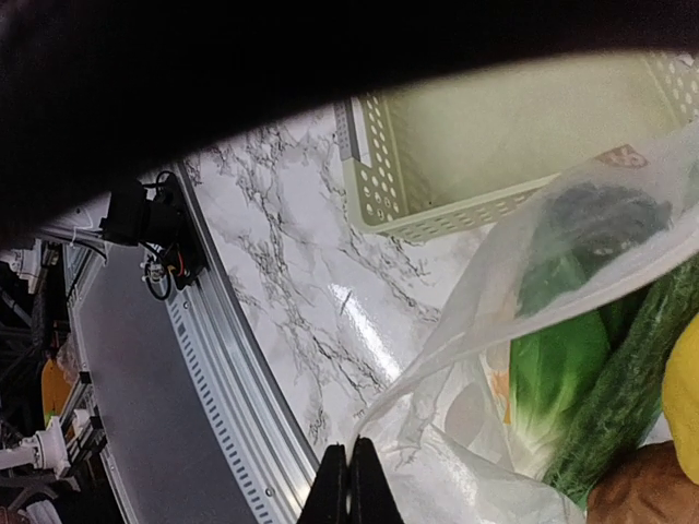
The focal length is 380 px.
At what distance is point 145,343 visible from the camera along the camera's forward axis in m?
0.556

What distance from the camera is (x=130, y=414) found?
0.570m

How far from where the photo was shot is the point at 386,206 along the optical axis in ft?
0.977

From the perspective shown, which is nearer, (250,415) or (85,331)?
(250,415)

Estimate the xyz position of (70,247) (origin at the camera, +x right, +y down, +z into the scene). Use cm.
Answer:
(-75.7, -3.3, 87.1)

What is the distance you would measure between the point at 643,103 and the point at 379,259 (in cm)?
28.2

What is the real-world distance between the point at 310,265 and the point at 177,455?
1.220 feet

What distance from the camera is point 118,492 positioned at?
0.590 meters

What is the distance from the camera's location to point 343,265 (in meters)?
0.369

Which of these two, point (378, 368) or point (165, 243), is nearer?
point (378, 368)

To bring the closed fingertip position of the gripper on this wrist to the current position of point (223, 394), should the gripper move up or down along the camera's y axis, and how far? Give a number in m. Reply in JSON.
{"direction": "down", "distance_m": 0.118}

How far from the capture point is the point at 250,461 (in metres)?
0.400

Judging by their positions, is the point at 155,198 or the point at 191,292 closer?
the point at 191,292

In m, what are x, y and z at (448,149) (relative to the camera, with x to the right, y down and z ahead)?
(0.098, -0.100, 0.322)

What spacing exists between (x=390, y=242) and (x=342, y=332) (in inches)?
3.81

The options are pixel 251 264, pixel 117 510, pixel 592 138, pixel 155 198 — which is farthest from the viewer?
pixel 117 510

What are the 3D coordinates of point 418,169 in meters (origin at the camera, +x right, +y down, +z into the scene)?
(0.072, -0.082, 0.337)

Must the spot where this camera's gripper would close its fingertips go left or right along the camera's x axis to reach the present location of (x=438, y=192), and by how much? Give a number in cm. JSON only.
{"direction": "right", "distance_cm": 8.6}

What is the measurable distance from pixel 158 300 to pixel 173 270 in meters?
0.076

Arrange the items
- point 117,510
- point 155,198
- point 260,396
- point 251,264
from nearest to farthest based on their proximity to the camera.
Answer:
point 260,396 → point 251,264 → point 155,198 → point 117,510

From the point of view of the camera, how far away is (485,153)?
30.3 cm

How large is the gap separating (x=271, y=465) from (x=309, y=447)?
6.6cm

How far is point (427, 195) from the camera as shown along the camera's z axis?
33.0 cm

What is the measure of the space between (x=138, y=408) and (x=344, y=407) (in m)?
0.429

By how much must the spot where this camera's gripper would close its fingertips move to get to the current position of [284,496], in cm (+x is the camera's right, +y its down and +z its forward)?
(-6.4, 21.6, 27.3)

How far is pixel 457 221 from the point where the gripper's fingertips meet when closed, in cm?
21.1

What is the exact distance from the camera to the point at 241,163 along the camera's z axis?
18.87 inches
